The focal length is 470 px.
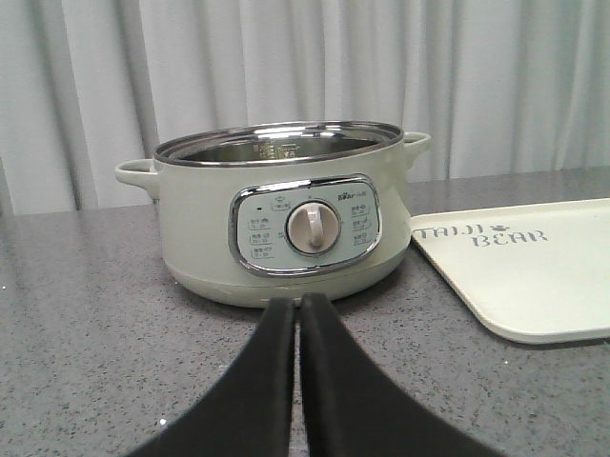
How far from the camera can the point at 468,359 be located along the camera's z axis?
0.325 metres

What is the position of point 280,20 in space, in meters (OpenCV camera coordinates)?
(-0.021, -0.286, 0.723)

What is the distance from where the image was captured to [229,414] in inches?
2.68

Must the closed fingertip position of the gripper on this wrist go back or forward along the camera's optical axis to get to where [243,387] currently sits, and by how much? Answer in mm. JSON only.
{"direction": "back", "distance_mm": 44}

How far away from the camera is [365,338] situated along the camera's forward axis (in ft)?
1.171

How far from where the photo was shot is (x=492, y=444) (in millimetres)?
255

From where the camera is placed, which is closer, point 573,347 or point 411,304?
point 573,347

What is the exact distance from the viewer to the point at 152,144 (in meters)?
0.769

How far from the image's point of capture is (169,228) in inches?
16.03

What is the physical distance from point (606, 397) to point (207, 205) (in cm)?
29.1

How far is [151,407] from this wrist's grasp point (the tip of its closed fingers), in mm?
228

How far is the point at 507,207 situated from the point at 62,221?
0.647 meters

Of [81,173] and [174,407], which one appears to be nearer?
[174,407]

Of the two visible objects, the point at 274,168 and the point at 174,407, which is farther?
the point at 274,168

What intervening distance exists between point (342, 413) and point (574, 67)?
2.794ft

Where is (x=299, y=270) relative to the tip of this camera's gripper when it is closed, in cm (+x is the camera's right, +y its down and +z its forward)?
(0.4, 1.9, 23.9)

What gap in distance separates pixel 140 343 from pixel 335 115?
495 mm

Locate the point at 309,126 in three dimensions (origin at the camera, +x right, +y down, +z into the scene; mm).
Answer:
(17, -97, 561)

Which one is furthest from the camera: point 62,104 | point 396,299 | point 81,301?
point 62,104

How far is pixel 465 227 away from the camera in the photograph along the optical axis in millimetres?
556

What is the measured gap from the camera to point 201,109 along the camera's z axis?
0.751 meters

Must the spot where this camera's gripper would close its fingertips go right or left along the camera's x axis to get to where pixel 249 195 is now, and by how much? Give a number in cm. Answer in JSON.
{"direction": "left", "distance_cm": 3.4}

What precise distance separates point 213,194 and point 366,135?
0.214 metres

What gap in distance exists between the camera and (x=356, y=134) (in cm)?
52.3

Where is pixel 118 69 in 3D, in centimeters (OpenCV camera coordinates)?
(-26.9, -21.2, 72.5)

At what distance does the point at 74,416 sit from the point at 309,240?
0.192 m

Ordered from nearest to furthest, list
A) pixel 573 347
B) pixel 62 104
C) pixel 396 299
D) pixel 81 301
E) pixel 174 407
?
pixel 174 407, pixel 573 347, pixel 396 299, pixel 81 301, pixel 62 104
